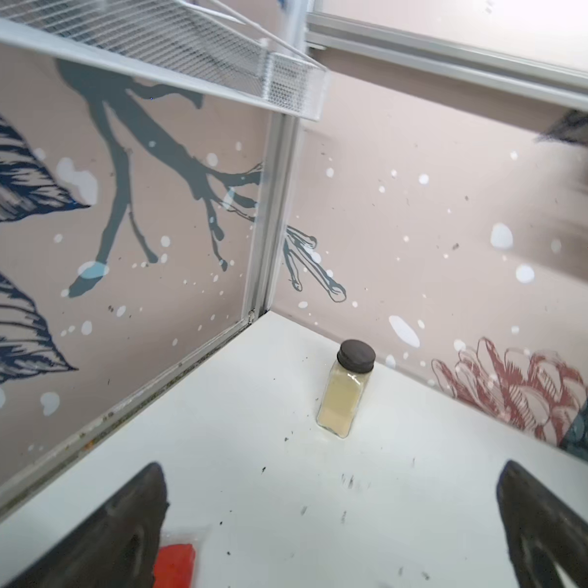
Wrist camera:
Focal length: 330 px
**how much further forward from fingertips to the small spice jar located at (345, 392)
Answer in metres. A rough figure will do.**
0.22m from the fingertips.

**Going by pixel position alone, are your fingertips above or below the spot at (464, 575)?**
In the image, the fingertips are above the spot at (464, 575).

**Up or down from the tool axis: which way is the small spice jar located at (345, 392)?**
Go down.

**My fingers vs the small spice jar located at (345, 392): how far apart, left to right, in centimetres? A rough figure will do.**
2cm to the right, more or less.

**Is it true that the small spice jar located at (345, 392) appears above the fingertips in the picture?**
Yes.

